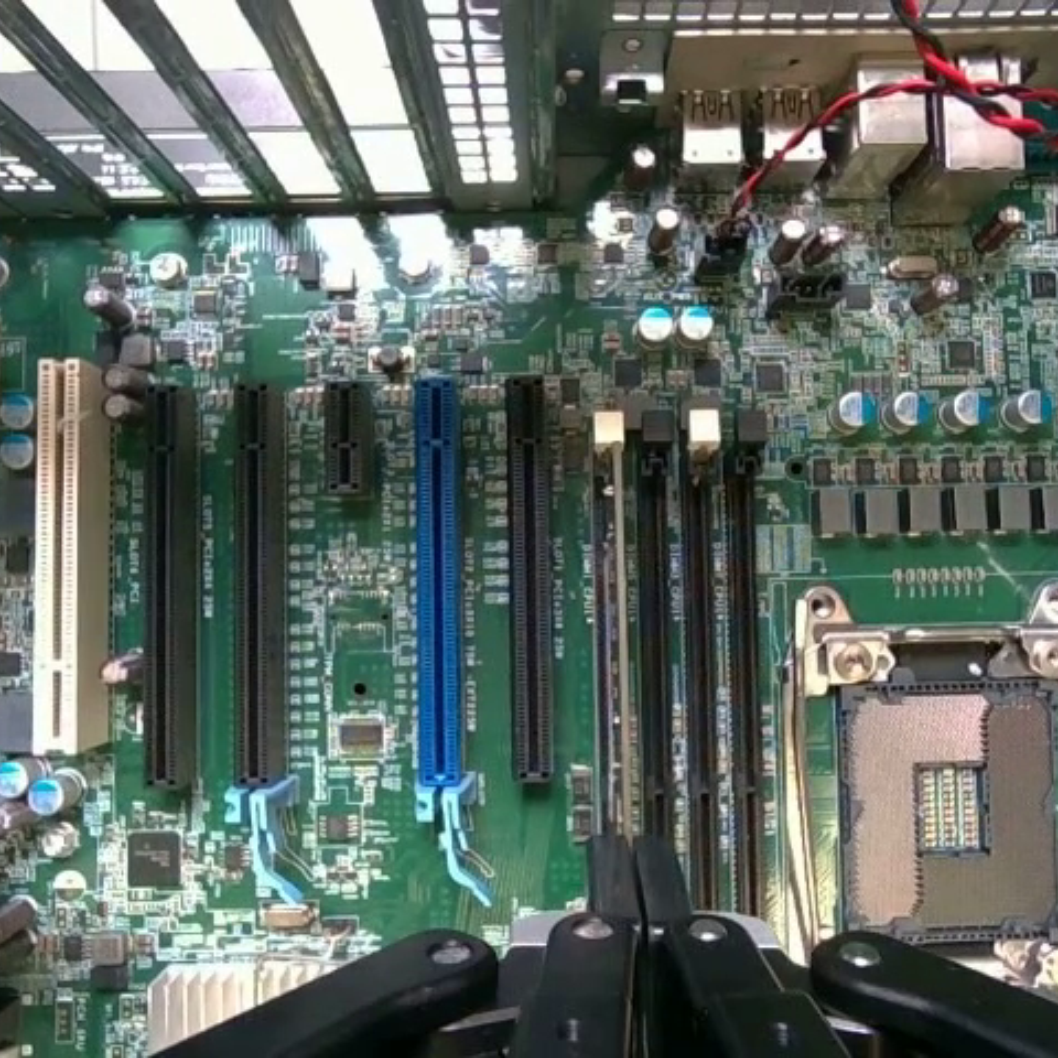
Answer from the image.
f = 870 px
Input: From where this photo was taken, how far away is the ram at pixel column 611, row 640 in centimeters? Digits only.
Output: 20.1
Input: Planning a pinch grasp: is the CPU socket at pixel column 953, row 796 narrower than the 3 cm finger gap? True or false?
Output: False.
